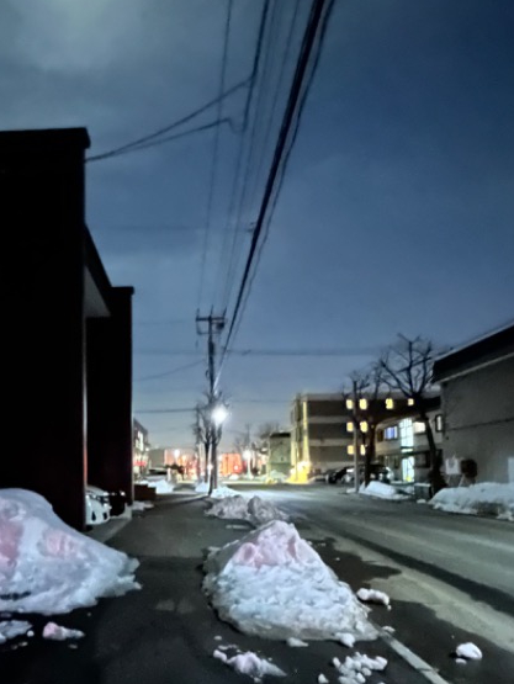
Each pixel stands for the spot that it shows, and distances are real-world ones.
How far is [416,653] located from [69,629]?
3529mm

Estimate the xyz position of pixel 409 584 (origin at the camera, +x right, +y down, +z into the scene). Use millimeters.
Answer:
(2332, 3799, 8549)

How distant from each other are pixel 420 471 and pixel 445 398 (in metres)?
12.8

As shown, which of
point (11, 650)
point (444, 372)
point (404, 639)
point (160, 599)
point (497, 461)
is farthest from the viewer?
point (444, 372)

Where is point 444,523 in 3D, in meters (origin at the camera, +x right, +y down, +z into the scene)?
(6.26, 6.34, 19.44)

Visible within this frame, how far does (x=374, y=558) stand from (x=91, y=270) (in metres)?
11.1

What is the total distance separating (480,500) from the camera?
24798 millimetres

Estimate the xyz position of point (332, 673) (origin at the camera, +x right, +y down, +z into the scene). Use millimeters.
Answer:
(659, 2870, 4530)

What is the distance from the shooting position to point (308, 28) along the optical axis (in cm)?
660

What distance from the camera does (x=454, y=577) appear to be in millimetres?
9302

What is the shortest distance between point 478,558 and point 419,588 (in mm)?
3748

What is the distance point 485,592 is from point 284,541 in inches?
115

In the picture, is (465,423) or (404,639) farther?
(465,423)

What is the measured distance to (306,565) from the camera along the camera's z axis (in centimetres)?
815

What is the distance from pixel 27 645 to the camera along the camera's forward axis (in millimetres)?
4749

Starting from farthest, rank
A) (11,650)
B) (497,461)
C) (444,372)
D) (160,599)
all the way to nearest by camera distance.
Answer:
(444,372)
(497,461)
(160,599)
(11,650)

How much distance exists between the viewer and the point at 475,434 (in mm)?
33501

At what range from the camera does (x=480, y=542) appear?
1409cm

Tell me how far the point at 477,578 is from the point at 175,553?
5.46 m

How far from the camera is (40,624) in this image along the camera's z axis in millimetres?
5471

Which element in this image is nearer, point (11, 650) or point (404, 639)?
point (11, 650)

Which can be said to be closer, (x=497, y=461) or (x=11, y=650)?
(x=11, y=650)

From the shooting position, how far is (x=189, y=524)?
55.2 feet
